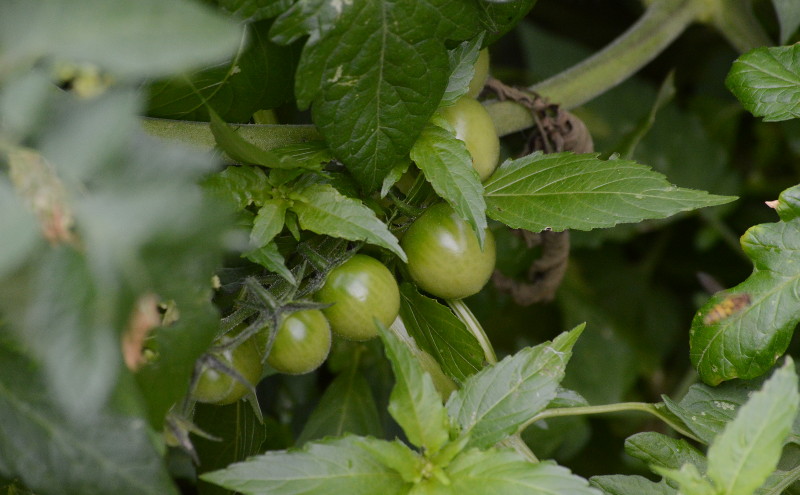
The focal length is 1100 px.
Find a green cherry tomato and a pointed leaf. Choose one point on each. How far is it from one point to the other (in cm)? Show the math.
Green cherry tomato: pixel (447, 254), depth ≈ 29.2 cm
Pointed leaf: pixel (584, 193), depth ≈ 29.4 cm
Gap in the image plane ≈ 4.0 cm
Depth gap = 29.4 - 29.2 = 0.2 cm
Distance = √(gap in the image plane² + depth gap²) = √(4.0² + 0.2²) = 4.0 cm
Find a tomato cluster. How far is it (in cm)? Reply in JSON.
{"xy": [372, 281], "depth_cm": 28.2}
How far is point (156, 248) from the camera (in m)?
0.202
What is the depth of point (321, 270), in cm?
28.0
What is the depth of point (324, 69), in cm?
27.1
